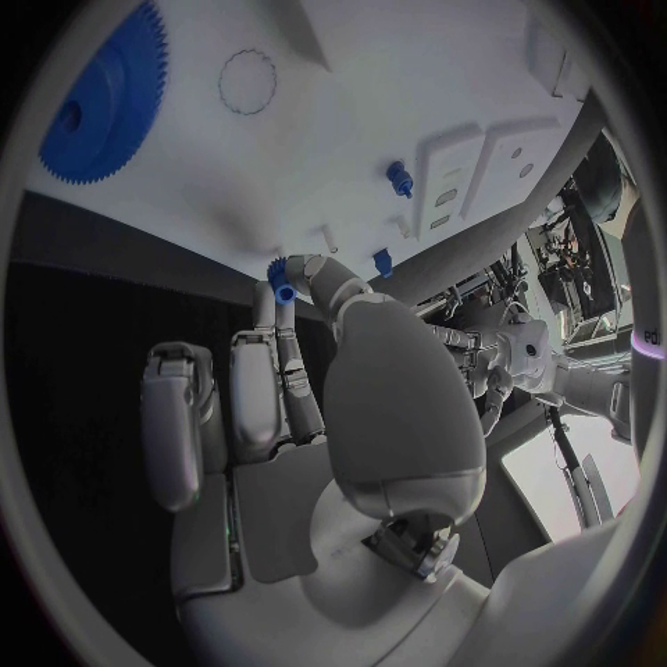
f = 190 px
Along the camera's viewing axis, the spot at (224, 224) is 9.9 centimetres out.
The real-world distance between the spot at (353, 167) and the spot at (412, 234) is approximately 12.4 centimetres.
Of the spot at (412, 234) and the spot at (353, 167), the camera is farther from the spot at (412, 234).
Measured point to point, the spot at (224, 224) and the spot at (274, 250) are 4.8 centimetres apart.
